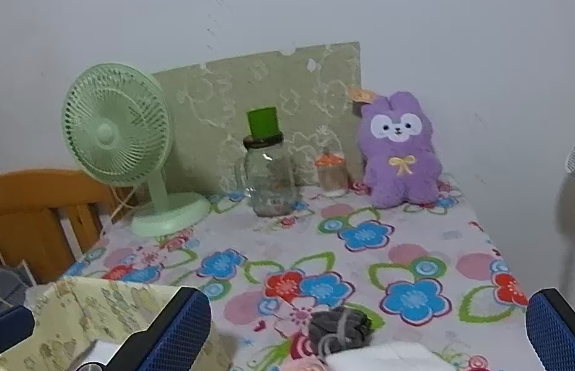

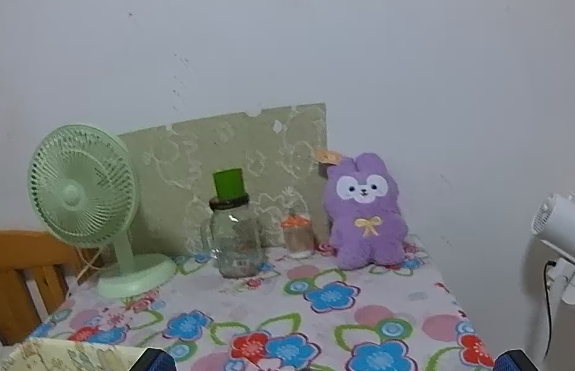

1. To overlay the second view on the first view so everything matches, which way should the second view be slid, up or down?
Up
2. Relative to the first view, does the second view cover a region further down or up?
Up
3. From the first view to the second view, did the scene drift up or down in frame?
Down
